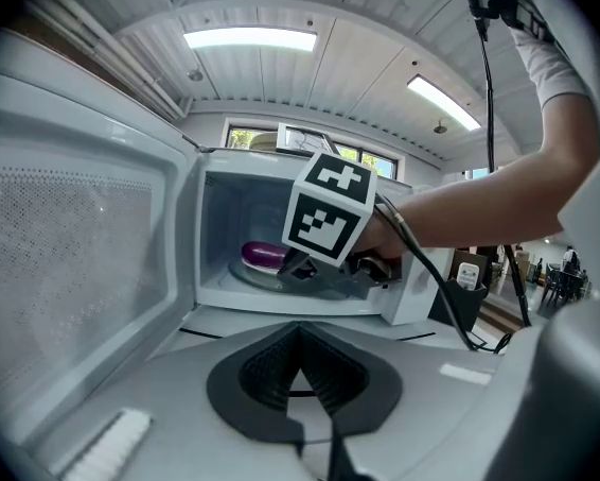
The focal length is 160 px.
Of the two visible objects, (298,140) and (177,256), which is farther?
(298,140)

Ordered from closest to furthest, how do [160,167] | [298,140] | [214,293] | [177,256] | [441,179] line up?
[160,167] → [177,256] → [214,293] → [298,140] → [441,179]

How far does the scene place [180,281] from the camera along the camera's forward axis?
0.591 feet

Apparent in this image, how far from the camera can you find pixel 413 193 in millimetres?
225

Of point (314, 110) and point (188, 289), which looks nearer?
point (188, 289)

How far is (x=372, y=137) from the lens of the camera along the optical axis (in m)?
2.582

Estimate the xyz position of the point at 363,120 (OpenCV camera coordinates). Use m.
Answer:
(1.141, -2.201, 2.433)

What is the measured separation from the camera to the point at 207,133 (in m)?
2.360

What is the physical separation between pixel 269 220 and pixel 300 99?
2851 millimetres

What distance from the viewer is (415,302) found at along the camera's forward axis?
0.235 meters

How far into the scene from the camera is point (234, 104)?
2.273 meters

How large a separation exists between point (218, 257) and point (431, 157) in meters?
4.367

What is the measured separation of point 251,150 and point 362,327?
330 mm

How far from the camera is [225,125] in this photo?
2.398 metres

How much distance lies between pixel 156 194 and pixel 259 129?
339.6 cm

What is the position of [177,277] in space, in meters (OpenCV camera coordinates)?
(-0.157, 0.047, 0.173)

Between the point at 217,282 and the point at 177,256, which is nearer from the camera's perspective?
the point at 177,256

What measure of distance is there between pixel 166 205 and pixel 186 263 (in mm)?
83

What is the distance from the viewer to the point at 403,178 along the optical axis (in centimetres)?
287.0

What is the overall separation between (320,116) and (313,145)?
3.012m

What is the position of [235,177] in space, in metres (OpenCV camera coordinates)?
(-0.094, -0.092, 0.219)

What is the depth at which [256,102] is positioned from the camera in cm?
230.4

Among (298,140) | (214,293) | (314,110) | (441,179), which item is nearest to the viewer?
(214,293)
